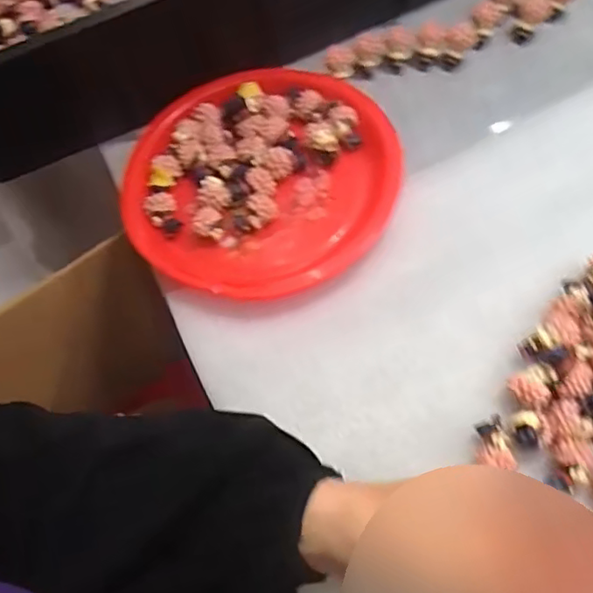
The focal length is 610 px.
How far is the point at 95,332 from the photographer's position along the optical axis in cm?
47.2

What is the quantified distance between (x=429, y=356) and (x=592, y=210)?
0.482 feet

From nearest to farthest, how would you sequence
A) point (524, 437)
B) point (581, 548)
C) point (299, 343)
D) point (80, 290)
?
point (581, 548) < point (524, 437) < point (299, 343) < point (80, 290)

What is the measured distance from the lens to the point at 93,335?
473 millimetres

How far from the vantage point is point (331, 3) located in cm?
44.7

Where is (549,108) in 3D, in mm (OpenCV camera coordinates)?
(175, -130, 422)

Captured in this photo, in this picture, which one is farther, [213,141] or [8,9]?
[8,9]

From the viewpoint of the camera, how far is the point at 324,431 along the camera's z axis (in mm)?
336

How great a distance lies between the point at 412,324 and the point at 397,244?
0.055m

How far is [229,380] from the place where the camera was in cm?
35.7

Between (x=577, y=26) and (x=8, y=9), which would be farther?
(x=8, y=9)

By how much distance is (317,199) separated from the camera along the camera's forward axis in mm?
403

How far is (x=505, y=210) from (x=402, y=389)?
140 millimetres

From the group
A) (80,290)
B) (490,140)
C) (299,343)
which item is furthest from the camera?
(80,290)

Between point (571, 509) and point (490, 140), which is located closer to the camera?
point (571, 509)

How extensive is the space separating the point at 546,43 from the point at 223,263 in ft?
0.958

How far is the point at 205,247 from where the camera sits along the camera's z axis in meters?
0.397

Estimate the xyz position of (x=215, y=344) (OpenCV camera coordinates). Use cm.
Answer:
(-4.9, 2.9, 37.0)

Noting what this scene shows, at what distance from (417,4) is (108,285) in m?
0.324

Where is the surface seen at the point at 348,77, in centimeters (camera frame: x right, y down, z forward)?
(3.8, -16.0, 44.5)

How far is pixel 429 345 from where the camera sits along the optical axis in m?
0.356

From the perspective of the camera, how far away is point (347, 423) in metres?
0.336

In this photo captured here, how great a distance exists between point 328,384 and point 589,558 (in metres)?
0.153
